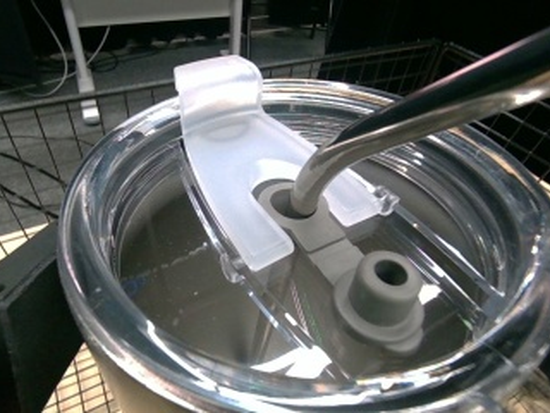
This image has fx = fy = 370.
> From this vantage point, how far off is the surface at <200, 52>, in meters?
2.114m.
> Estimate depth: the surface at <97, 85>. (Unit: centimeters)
175.2cm.
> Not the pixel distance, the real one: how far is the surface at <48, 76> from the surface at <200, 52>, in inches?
32.0in.
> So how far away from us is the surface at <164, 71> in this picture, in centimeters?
191.4cm.
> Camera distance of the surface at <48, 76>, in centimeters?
174.4cm.
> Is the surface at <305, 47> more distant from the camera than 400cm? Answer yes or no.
No.
